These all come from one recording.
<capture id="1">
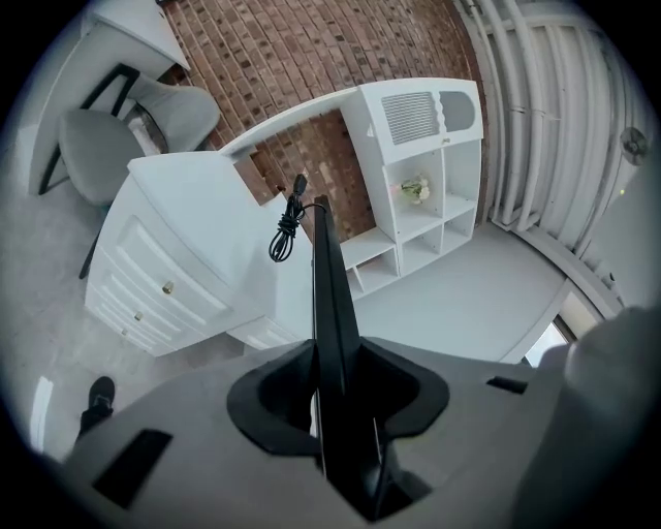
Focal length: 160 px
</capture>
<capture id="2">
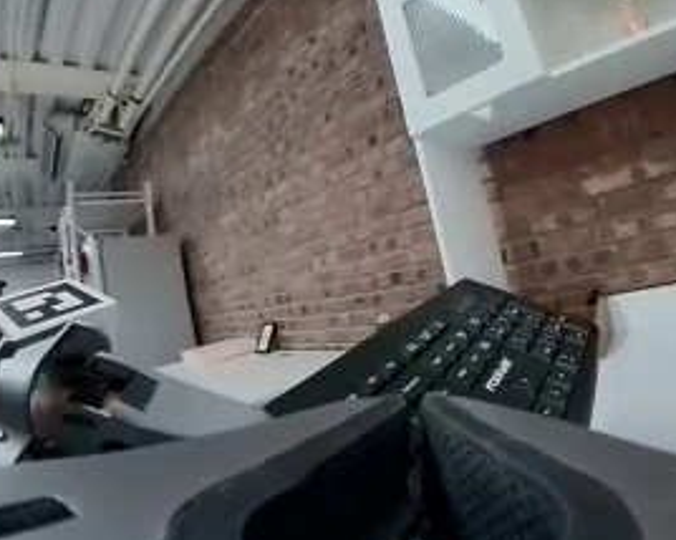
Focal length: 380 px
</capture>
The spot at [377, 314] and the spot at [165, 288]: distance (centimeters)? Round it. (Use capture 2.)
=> Approximately 166 cm
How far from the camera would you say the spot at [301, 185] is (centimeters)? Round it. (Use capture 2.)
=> Approximately 158 cm
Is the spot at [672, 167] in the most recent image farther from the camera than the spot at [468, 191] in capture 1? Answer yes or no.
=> No
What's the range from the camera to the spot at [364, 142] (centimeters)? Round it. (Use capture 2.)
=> Approximately 128 cm
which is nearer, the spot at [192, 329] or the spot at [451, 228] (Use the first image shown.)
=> The spot at [192, 329]
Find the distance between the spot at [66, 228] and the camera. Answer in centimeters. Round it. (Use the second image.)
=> Approximately 306 cm
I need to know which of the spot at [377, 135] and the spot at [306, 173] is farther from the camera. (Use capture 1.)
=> The spot at [306, 173]
